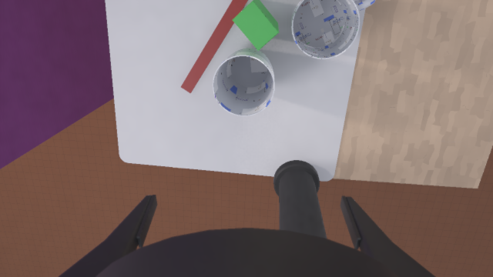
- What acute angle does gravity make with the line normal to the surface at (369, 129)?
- 0 degrees
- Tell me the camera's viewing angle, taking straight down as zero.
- 23 degrees
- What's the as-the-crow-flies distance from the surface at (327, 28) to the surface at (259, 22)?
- 7.8 inches
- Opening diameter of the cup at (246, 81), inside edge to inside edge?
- 3.4 inches
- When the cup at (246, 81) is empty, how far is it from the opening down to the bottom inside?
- 5.2 inches
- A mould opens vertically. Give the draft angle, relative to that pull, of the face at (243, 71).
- 90 degrees
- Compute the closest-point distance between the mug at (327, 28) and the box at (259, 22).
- 0.7 inches
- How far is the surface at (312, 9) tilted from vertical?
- 90 degrees
